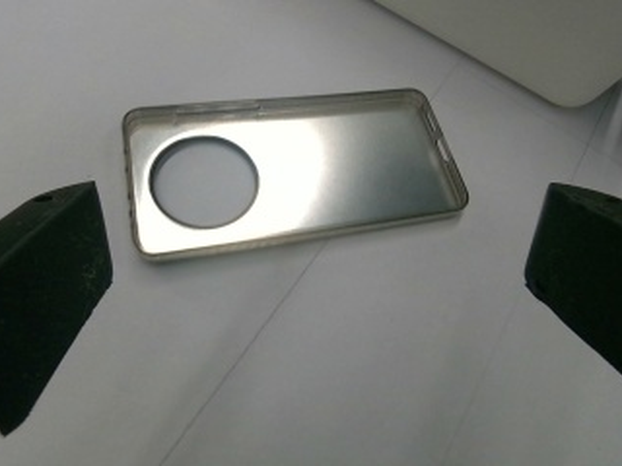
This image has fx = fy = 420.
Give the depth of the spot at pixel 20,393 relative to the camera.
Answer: ~6 cm
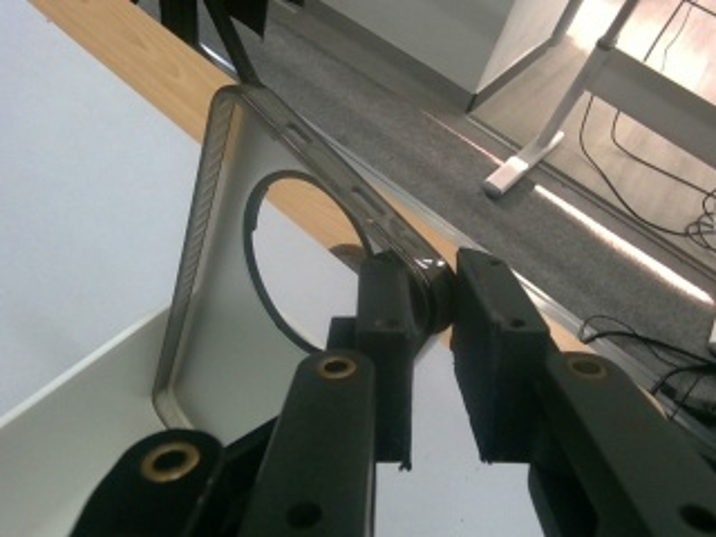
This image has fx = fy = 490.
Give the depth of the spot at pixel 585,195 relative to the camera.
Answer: ~156 cm
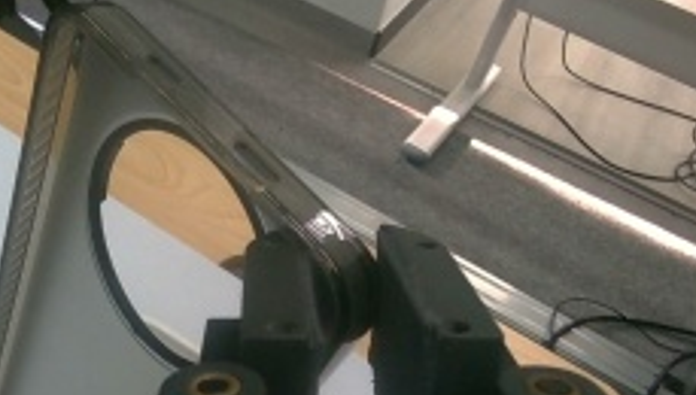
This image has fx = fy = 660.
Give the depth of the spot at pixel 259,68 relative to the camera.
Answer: ~169 cm
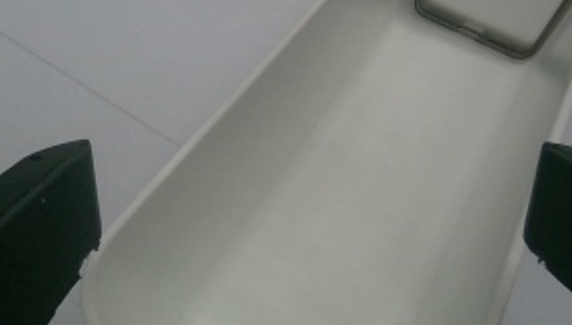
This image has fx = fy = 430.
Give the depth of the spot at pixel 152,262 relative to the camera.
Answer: ~15 cm
